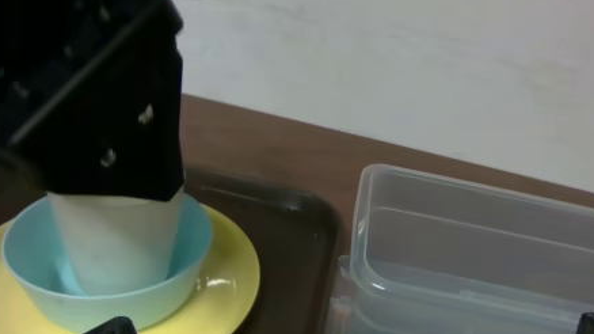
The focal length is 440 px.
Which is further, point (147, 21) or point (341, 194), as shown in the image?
point (341, 194)

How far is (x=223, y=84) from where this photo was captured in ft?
2.057

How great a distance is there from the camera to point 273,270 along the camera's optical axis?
0.348 meters

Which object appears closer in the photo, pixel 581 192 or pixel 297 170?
pixel 297 170

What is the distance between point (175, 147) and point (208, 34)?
0.444 metres

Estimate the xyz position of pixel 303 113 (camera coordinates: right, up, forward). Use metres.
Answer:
(0.010, 0.074, 0.619)

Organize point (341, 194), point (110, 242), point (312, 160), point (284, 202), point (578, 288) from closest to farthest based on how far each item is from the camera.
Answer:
point (110, 242)
point (578, 288)
point (284, 202)
point (341, 194)
point (312, 160)

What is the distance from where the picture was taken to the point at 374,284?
8.29 inches

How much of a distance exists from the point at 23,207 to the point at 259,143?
249 mm

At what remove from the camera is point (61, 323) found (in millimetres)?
273

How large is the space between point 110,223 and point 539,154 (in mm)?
535

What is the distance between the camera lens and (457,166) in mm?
575

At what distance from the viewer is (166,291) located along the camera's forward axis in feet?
0.893

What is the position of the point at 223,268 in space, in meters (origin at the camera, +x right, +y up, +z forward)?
(-0.054, -0.075, 0.328)

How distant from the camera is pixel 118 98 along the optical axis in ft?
0.489

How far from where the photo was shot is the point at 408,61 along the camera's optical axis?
55.4 cm

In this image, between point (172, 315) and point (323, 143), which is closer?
point (172, 315)

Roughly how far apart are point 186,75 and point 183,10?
0.085 m

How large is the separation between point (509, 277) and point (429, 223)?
0.303ft

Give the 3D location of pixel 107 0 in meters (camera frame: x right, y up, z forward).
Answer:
(-0.057, 0.050, 0.143)

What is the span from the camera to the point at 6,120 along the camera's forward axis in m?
0.126

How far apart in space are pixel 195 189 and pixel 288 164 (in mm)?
120

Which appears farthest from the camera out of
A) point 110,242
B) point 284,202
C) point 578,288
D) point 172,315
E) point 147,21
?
point 284,202
